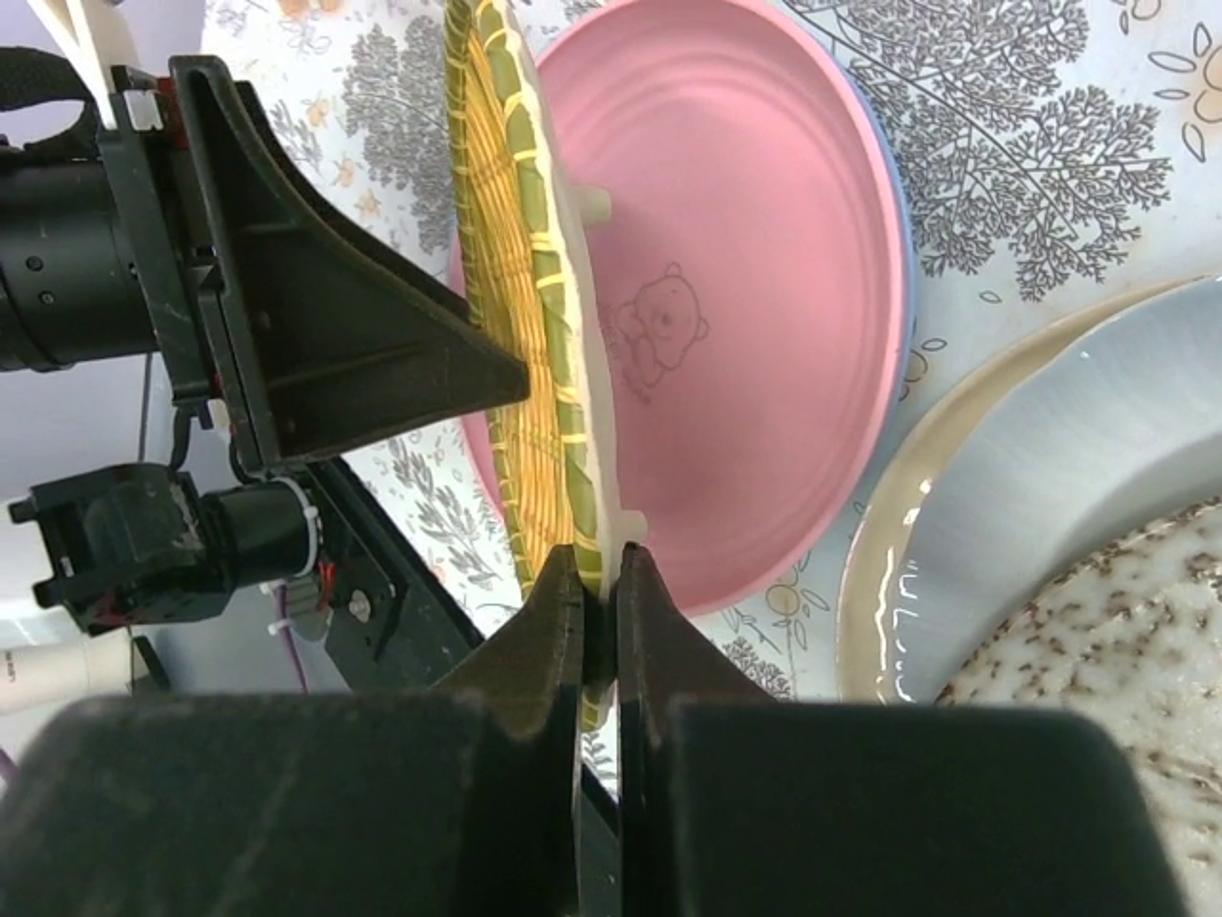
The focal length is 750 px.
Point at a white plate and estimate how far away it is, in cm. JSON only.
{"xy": [1104, 440], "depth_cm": 15.7}
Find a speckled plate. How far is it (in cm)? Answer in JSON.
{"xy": [1117, 644], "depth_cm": 16.3}
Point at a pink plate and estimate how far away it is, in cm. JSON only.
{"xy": [749, 253], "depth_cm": 23.5}
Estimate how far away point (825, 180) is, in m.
0.210
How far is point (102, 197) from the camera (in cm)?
20.0
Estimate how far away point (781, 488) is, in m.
0.231
